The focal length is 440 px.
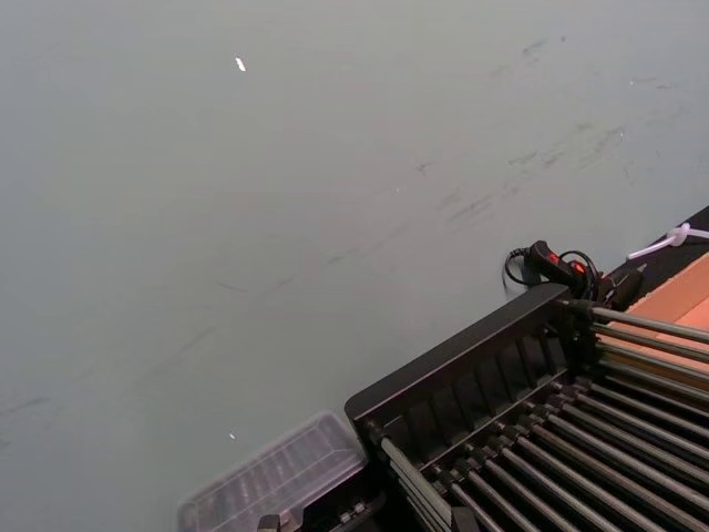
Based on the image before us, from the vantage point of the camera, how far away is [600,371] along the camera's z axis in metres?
0.397

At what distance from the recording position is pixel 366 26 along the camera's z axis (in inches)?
15.13

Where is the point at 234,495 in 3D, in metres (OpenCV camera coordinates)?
(-0.115, 0.213, 0.404)

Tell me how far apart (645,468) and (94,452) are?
44.7 centimetres

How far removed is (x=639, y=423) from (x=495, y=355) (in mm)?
119

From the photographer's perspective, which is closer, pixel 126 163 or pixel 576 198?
pixel 126 163

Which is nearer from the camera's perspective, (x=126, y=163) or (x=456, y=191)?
(x=126, y=163)

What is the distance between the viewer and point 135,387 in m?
0.393

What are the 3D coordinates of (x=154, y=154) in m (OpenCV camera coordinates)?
(-0.166, -0.091, 0.357)

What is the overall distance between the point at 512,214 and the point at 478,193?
0.174ft

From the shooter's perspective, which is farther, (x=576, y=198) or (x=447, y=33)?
(x=576, y=198)

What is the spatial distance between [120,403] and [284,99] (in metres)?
0.307

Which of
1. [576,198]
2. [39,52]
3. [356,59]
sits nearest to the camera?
[39,52]

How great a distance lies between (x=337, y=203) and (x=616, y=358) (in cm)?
28.6

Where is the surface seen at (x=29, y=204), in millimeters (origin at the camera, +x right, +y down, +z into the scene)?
(-256, -48, 339)

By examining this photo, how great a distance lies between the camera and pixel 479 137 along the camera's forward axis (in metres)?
0.458

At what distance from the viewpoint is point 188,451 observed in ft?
1.379

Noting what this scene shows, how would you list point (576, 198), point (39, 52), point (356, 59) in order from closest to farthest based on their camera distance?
1. point (39, 52)
2. point (356, 59)
3. point (576, 198)

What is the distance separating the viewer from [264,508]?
37.2cm

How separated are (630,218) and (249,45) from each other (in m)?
0.497

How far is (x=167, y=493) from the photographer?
0.423m

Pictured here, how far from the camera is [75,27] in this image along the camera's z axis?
32.0 cm

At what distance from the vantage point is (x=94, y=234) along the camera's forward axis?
1.171 feet
